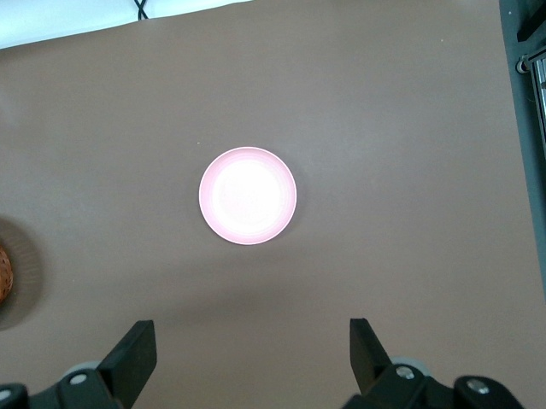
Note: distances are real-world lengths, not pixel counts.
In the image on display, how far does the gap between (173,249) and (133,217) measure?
0.108m

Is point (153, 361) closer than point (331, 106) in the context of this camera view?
Yes

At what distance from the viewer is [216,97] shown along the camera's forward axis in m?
0.689

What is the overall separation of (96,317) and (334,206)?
562 mm

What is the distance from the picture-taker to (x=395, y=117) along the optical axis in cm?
68.6

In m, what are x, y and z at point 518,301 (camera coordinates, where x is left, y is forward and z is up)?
(-0.523, 0.695, -0.208)

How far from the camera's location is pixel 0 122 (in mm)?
696

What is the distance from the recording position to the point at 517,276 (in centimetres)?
69.3

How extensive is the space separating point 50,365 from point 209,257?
0.423 m

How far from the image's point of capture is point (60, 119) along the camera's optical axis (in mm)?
695

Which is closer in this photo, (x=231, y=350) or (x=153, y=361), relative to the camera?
(x=153, y=361)

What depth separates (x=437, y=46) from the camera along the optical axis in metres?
0.680

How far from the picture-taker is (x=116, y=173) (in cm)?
69.7

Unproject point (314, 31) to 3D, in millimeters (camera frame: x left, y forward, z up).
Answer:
(-85, 683, 360)

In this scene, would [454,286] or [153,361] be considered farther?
[454,286]

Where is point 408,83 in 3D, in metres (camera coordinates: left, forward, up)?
(-0.281, 0.684, 0.253)

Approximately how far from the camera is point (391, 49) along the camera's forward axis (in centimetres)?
68.2

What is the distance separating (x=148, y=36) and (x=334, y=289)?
66.0cm

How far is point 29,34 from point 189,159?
1.375ft

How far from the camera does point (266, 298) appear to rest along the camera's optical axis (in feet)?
2.302

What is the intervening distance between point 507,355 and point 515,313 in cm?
9.2
